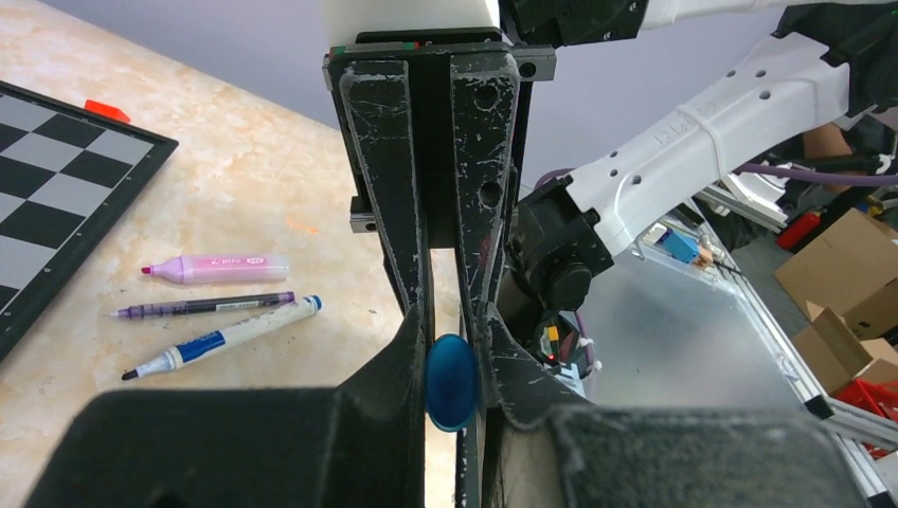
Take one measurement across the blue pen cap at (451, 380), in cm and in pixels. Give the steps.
Physical span ≈ 2.6 cm
Edge pixels: (451, 334), (451, 431)
Apparent span = 431 - 334 = 97 px
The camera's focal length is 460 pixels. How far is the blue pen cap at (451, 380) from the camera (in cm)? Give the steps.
Depth = focal length × physical span / apparent span = 460 × 2.6 / 97 = 12.3 cm
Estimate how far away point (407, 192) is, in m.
0.15
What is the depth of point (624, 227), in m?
0.36
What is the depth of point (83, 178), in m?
0.34
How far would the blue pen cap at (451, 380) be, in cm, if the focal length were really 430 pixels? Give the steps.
Depth = focal length × physical span / apparent span = 430 × 2.6 / 97 = 11.5 cm
